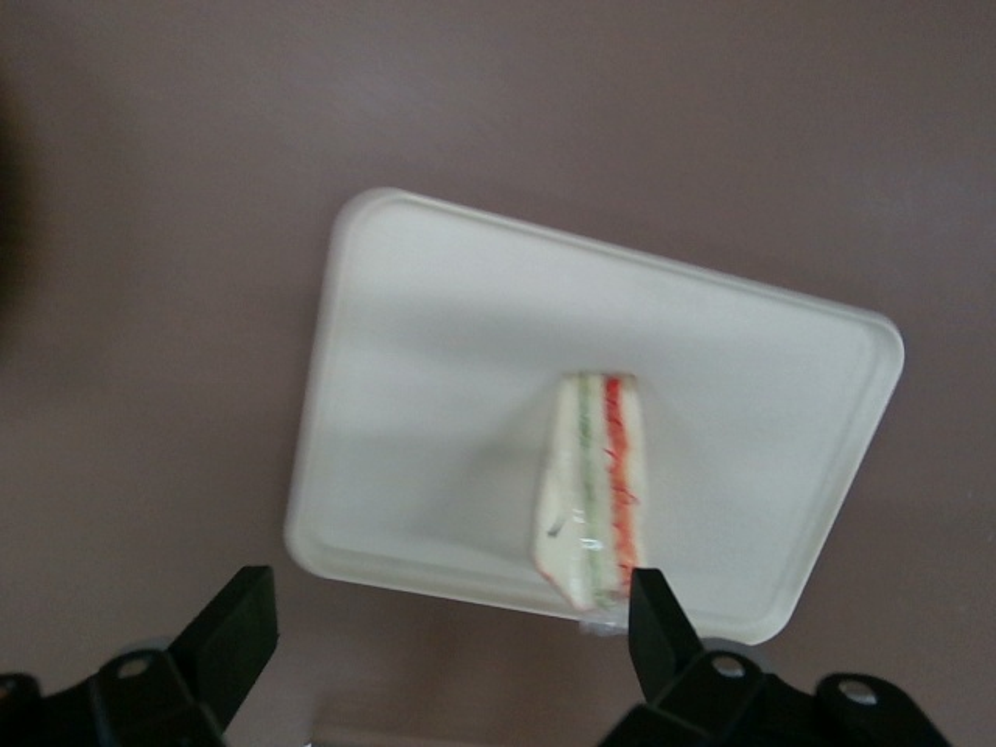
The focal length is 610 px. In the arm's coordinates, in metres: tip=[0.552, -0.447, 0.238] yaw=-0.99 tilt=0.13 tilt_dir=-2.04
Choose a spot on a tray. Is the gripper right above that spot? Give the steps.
Tray: pixel (436, 391)
Where the gripper would land: (458, 365)
Error right in the image ~ -0.014 m
Error up in the image ~ -0.017 m
Image right, in the arm's axes = (cos(yaw), sin(yaw)) = (cos(-0.99), sin(-0.99)) = (0.549, -0.836)
Image up, in the arm's axes = (-sin(yaw), cos(yaw)) = (0.836, 0.549)
Move = error right * image right + error up * image up = -0.014 * (0.549, -0.836) + (-0.017) * (0.836, 0.549) = (-0.022, 0.002) m
Target = tip + move = (0.552, -0.447) + (-0.022, 0.002) = (0.530, -0.445) m
Length of the move = sqrt((-0.022)**2 + 0.002**2) = 0.022 m
Lined up (within 0.02 m)? 0.022 >= 0.02, so no
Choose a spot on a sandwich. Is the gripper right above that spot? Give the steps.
Sandwich: pixel (593, 483)
Where the gripper would land: (458, 365)
Error right in the image ~ 0.078 m
Error up in the image ~ -0.058 m
Image right, in the arm's axes = (cos(yaw), sin(yaw)) = (cos(-0.99), sin(-0.99)) = (0.549, -0.836)
Image up, in the arm's axes = (-sin(yaw), cos(yaw)) = (0.836, 0.549)
Move = error right * image right + error up * image up = 0.078 * (0.549, -0.836) + (-0.058) * (0.836, 0.549) = (-0.006, -0.097) m
Target = tip + move = (0.552, -0.447) + (-0.006, -0.097) = (0.546, -0.544) m
Length of the move = sqrt((-0.006)**2 + (-0.097)**2) = 0.097 m
Lined up (within 0.02 m)? 0.097 >= 0.02, so no
